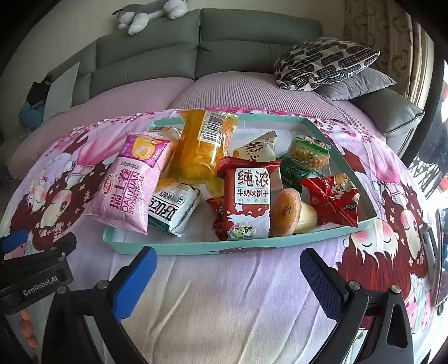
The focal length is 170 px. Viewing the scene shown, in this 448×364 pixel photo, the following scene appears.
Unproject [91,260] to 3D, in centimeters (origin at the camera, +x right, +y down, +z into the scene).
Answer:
(-15.2, 7.0, 13.9)

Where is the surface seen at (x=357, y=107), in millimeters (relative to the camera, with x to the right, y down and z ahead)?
(519, -361, 468)

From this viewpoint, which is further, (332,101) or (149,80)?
(149,80)

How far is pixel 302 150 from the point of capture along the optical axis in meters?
0.178

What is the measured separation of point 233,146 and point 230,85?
1.234 ft

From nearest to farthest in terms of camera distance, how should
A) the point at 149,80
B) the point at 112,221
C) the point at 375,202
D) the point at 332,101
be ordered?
1. the point at 112,221
2. the point at 375,202
3. the point at 332,101
4. the point at 149,80

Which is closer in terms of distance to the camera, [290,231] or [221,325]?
[221,325]

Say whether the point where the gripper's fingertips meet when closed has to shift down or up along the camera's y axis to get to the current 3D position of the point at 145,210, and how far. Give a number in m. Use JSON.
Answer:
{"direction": "up", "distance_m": 0.026}

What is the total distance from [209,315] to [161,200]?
11.4 cm

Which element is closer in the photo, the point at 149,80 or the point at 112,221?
the point at 112,221

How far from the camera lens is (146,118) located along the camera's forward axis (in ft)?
1.102

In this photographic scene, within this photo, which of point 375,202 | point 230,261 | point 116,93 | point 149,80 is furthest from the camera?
point 149,80

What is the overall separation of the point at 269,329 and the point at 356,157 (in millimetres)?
328

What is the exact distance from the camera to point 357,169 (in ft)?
0.785

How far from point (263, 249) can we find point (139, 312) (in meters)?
0.130

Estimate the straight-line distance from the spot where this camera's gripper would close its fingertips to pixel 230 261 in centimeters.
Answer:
2.8

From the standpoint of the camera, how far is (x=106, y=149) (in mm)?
271

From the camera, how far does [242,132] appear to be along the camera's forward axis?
0.934 feet

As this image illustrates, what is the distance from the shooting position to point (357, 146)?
11.39 inches

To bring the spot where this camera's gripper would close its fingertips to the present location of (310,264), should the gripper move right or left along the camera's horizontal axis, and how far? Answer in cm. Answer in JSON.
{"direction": "right", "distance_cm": 4.9}

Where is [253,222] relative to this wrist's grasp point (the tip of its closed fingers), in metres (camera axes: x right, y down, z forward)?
(0.021, -0.015, 0.012)

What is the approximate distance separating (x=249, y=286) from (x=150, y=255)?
0.086 meters

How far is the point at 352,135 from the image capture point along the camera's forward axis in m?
0.316

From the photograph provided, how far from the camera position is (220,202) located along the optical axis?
170 mm

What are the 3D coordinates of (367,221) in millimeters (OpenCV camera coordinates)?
(151, 25, 138)

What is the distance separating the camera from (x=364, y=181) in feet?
0.719

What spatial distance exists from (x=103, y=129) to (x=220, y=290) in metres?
0.434
